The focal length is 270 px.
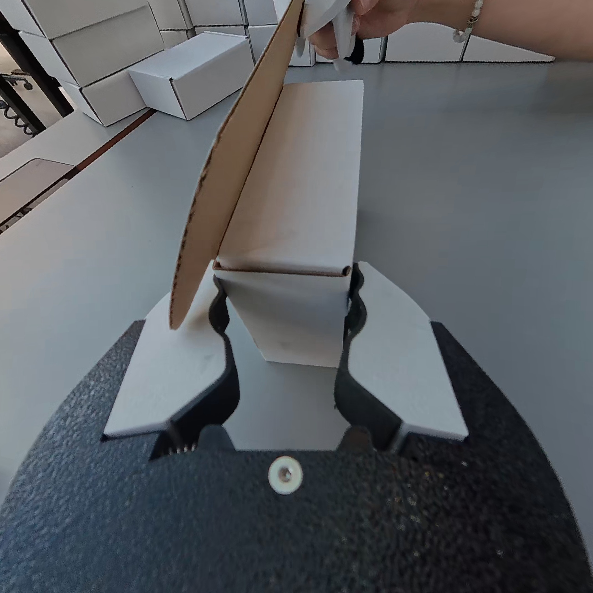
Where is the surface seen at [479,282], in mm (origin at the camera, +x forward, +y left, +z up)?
(205, -133, 11)

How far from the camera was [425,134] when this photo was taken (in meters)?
0.31

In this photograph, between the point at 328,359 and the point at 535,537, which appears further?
the point at 328,359

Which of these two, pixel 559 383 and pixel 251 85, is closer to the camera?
pixel 251 85

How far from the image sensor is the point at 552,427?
156mm

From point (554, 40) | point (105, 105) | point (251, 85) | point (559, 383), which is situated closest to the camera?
point (251, 85)

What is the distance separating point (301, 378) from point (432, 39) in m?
0.49

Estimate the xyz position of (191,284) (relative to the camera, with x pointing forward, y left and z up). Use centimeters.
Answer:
(8.7, 3.4, 0.4)

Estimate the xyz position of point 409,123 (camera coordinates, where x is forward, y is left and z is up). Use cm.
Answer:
(32.5, -13.3, 20.7)

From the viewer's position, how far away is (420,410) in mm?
66

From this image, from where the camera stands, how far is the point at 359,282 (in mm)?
112

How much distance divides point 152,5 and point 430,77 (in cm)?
48.3

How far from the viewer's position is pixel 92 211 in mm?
302

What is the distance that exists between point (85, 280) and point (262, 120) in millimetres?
229

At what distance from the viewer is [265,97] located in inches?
4.77

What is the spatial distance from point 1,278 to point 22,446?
18.2 cm

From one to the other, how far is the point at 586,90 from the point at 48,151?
0.71 metres

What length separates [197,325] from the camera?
8.6 cm

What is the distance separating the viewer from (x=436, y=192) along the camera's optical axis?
0.26m

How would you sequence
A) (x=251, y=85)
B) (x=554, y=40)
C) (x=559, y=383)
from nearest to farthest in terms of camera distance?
(x=251, y=85)
(x=559, y=383)
(x=554, y=40)

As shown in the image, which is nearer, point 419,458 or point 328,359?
point 419,458

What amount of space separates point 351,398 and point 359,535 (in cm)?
3.1

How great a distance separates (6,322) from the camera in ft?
0.76
